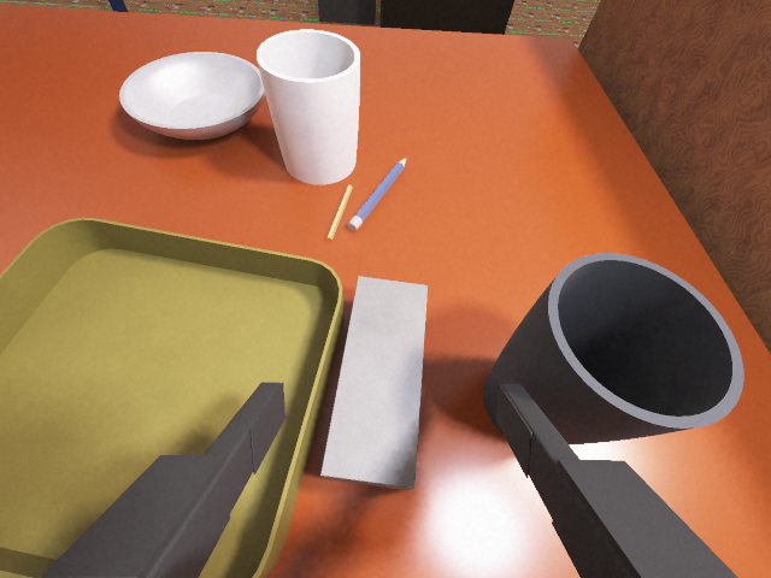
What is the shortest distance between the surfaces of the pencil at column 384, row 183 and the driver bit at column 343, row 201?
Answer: 0.9 centimeters
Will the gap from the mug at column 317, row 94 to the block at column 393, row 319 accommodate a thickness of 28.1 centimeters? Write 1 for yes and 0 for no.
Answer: 0
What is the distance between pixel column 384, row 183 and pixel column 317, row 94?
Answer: 10.5 centimeters
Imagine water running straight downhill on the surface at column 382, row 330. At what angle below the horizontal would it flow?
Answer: 0°
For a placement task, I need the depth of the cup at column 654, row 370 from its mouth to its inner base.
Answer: 11.8 centimeters
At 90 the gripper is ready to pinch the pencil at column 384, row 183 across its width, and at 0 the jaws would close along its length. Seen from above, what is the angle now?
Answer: 63°
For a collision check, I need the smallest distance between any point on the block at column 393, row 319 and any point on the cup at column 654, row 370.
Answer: 4.6 centimeters
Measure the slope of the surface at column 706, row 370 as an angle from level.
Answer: 89°
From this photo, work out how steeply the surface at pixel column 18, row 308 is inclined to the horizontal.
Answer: 90°
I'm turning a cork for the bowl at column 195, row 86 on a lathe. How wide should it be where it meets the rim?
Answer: 13.3 centimeters
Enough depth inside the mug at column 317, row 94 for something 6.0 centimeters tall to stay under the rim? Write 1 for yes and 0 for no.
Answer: 1
